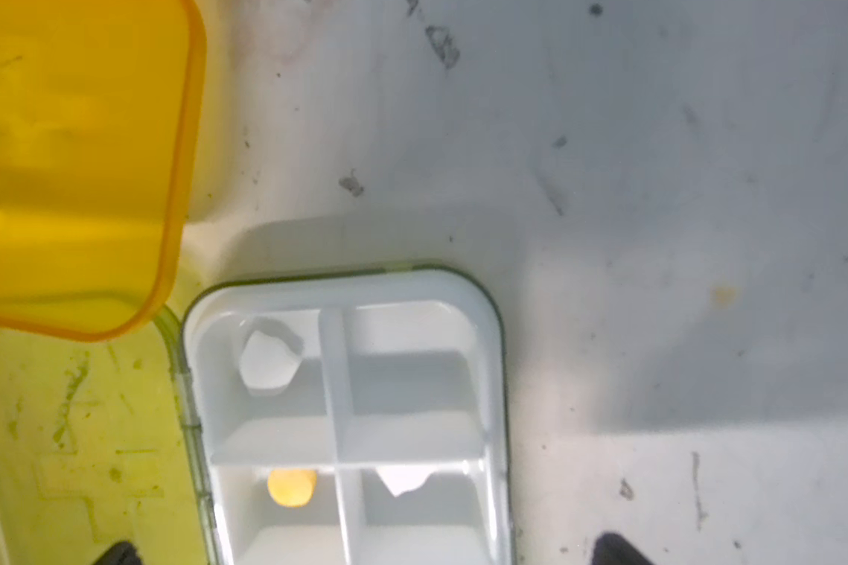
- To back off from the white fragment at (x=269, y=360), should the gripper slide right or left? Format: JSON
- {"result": "right"}
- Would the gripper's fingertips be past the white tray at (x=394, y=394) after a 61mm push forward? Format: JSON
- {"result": true}
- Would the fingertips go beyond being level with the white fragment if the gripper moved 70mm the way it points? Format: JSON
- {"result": true}
